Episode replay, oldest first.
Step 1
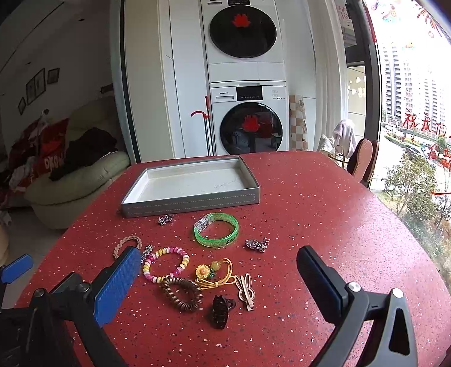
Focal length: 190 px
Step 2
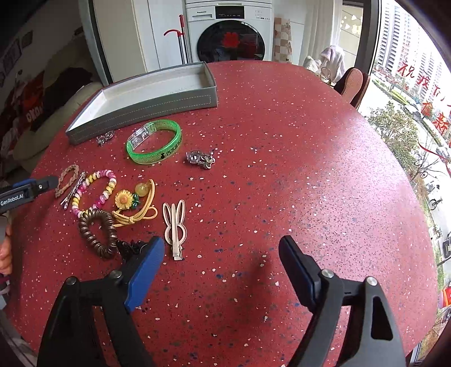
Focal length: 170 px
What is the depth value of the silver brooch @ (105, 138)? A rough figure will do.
23 centimetres.

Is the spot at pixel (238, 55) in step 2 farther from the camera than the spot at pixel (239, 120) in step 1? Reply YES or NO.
NO.

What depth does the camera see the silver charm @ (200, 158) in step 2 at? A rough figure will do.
18 centimetres.

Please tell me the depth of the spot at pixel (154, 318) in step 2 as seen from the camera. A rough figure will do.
10 centimetres.

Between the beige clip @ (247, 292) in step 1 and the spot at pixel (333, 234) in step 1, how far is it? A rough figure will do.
18 centimetres.

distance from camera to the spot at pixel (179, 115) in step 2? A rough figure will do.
25 centimetres.

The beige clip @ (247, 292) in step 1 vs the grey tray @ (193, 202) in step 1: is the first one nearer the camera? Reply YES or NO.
YES.

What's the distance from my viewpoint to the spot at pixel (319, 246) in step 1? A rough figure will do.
25 centimetres.

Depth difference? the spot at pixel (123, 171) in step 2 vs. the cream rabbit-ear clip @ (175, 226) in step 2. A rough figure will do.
5 centimetres.

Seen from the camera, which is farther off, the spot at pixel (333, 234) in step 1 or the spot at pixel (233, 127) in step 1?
The spot at pixel (233, 127) in step 1.

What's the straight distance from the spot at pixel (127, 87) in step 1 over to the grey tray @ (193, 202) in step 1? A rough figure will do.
112 centimetres.

